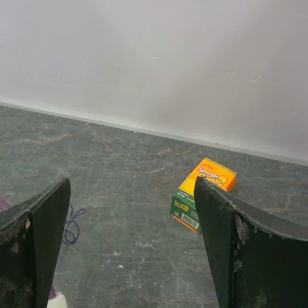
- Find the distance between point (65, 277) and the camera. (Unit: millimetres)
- Approx. 411 millimetres
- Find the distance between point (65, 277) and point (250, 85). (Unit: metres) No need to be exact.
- Approx. 0.52 metres
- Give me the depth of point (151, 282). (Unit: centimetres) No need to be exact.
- Approx. 41 centimetres
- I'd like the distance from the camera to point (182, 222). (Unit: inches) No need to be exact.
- Approx. 19 inches
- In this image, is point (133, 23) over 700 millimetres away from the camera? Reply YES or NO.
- NO
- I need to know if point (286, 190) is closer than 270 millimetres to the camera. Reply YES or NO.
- NO
